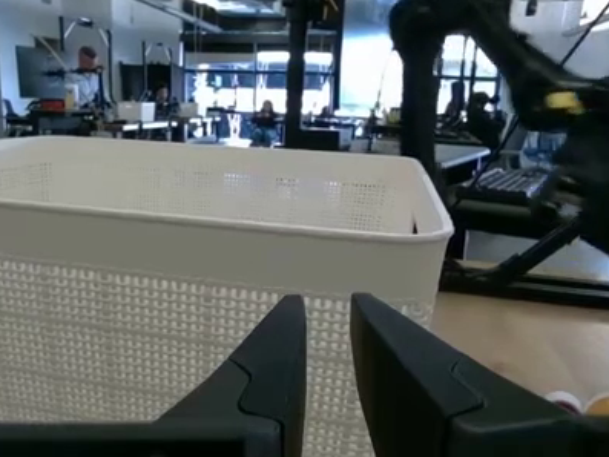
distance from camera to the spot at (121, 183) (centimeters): 48
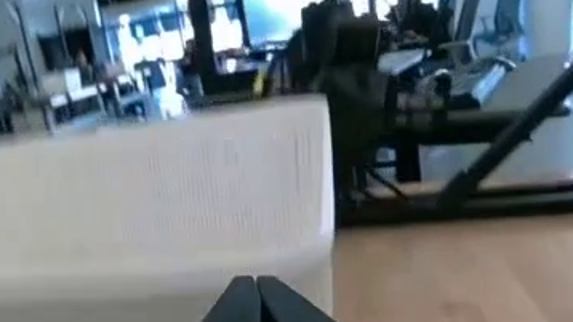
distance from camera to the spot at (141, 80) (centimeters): 469
